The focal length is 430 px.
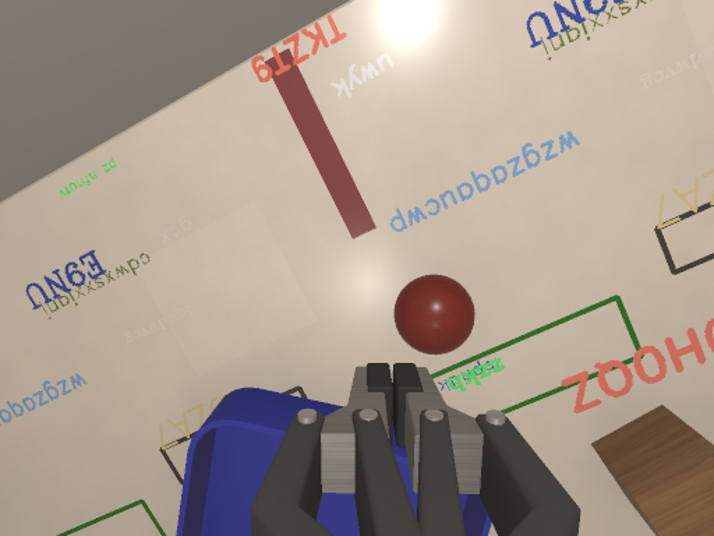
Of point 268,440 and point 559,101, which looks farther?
point 268,440

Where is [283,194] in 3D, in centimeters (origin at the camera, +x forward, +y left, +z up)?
(24.7, 4.2, 4.2)

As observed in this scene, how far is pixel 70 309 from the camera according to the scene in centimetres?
26.8

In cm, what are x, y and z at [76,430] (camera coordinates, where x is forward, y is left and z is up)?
(28.4, 18.5, -10.7)

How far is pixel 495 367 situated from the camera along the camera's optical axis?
0.258 metres

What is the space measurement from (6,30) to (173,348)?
387 millimetres

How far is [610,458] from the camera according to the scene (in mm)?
245

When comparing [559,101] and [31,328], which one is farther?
[31,328]

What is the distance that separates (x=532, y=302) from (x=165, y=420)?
0.787ft

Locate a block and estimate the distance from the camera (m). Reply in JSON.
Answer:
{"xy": [663, 472], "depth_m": 0.219}

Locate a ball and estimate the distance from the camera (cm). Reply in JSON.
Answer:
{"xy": [434, 314], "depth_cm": 21.1}

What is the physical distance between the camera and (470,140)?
235 mm

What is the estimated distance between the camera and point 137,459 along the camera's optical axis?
0.285 m

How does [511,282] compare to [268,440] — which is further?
[268,440]

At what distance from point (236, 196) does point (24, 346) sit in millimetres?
171

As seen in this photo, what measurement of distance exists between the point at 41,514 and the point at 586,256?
0.393m

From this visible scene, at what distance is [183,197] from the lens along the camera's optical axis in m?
0.251

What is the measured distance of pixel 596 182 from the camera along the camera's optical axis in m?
0.235

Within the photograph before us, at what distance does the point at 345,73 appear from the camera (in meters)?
0.233
